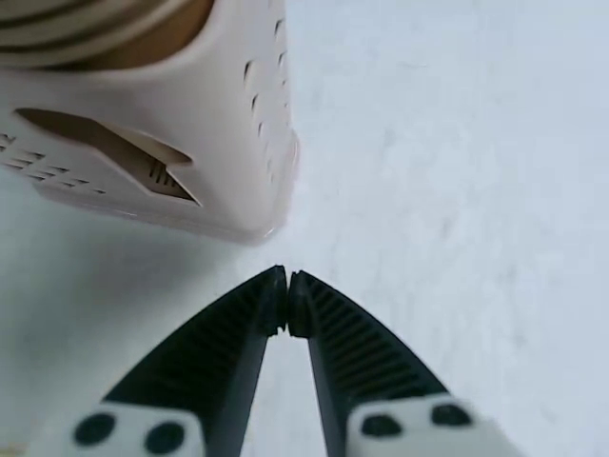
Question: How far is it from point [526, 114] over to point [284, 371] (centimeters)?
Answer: Estimated: 19.6 cm.

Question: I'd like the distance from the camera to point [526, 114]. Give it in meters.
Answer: I'd say 0.247 m.

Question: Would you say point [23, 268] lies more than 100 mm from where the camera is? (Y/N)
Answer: Y

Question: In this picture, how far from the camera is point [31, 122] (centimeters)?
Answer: It's 12.3 cm away.

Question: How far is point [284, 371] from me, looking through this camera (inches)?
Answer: Its depth is about 8.6 in.

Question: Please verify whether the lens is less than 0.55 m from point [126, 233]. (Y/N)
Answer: Y

